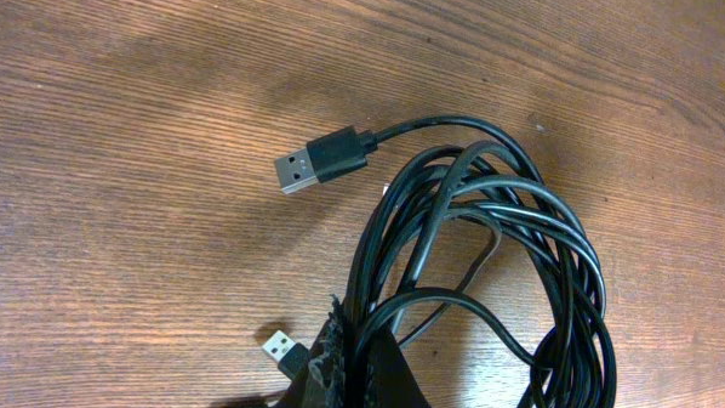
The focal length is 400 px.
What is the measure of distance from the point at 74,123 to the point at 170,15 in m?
0.06

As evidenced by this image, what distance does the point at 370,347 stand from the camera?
0.08 metres

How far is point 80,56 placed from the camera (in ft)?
0.54

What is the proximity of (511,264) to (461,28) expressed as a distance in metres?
0.15

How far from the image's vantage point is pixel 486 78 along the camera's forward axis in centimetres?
24.6

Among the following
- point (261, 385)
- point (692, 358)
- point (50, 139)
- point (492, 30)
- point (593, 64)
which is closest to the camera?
point (50, 139)

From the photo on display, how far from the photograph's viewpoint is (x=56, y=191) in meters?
0.16

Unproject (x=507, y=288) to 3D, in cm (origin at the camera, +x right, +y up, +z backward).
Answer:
(9.0, -5.3, -24.4)

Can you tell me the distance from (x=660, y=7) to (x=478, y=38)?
19.7cm

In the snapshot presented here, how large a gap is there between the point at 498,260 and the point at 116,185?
0.21 m

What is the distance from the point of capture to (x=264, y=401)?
7.31 inches

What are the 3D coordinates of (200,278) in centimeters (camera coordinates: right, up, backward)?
(-7.3, -3.4, -17.8)

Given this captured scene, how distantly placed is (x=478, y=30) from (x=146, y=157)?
20.3cm

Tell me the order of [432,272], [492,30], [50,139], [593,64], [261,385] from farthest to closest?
[593,64] → [492,30] → [432,272] → [261,385] → [50,139]

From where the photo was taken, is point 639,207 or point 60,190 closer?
point 60,190

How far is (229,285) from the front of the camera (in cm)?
18.2

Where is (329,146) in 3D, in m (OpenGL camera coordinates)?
(-0.012, 0.021, -0.141)

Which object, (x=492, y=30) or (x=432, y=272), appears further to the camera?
(x=492, y=30)

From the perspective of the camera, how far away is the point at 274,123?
194 mm

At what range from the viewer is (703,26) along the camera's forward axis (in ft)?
1.12

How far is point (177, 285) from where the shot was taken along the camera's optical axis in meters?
0.17

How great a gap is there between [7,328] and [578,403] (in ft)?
0.71

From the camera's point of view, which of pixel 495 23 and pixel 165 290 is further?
pixel 495 23
